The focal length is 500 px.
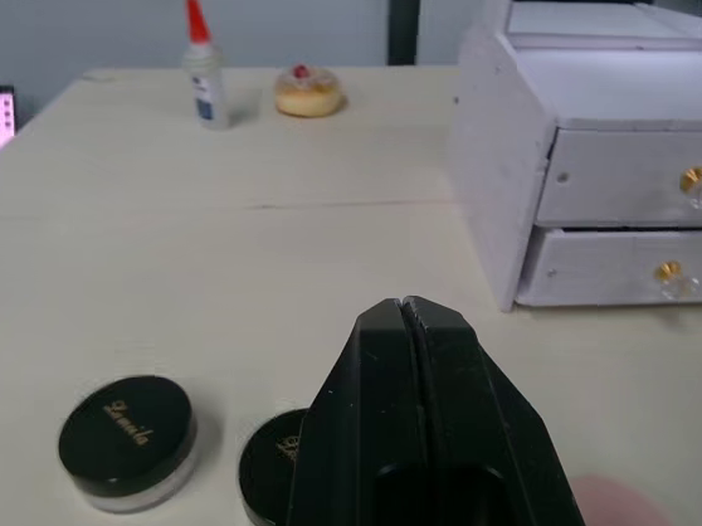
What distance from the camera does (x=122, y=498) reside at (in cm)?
19.3

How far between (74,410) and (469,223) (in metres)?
0.272

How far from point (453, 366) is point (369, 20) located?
84.1cm

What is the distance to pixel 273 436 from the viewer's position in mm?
201

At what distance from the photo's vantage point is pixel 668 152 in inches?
9.51

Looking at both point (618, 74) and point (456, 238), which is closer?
point (618, 74)

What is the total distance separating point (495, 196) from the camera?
11.89 inches

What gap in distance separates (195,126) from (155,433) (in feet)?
1.313

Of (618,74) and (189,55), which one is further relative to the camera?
(189,55)

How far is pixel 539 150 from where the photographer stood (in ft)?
0.785

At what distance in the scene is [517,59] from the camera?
0.892ft

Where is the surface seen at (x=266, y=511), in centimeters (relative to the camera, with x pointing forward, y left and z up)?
(17.8, 3.1, -9.1)

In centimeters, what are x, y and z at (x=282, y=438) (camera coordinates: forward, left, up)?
(20.0, 2.8, -7.2)

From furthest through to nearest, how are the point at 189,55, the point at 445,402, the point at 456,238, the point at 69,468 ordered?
the point at 189,55 → the point at 456,238 → the point at 69,468 → the point at 445,402

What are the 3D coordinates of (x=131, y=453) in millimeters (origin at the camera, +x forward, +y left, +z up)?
(196, 89, -77)

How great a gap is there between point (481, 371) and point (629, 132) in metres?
0.219

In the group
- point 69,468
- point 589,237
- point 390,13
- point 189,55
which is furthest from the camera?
point 390,13

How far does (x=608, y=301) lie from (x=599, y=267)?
0.028 metres

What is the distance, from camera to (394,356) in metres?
0.070

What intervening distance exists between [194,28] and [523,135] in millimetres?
357

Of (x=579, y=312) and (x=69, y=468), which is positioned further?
(x=579, y=312)

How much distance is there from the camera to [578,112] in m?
0.234

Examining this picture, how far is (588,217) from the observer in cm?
26.0
